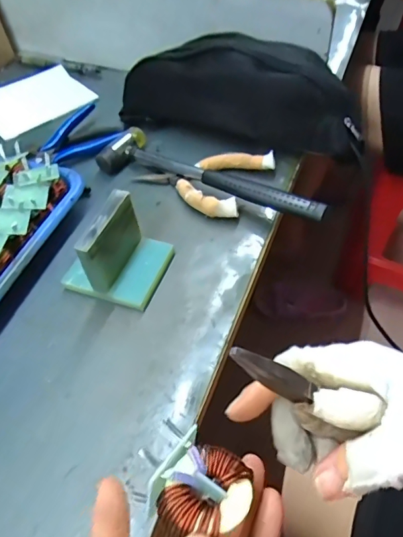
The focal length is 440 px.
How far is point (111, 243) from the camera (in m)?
0.323
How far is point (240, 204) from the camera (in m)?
0.441
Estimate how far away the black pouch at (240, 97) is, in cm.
48.2
